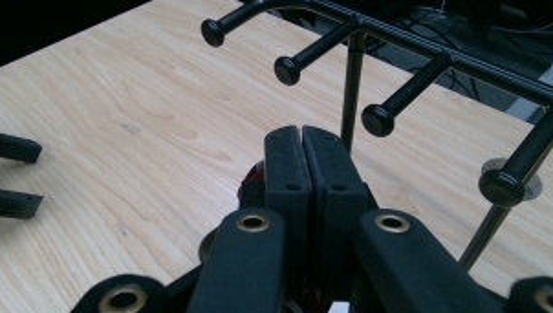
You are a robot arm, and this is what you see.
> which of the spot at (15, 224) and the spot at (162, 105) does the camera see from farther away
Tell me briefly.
Looks like the spot at (162, 105).
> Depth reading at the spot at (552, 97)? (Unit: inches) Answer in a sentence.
Its depth is about 6 in.
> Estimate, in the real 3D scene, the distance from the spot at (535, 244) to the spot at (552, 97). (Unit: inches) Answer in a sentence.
The distance is about 9 in.
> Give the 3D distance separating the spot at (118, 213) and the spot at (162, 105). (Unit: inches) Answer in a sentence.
They're about 6 in apart.
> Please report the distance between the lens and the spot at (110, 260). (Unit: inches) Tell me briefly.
12 in from the camera.
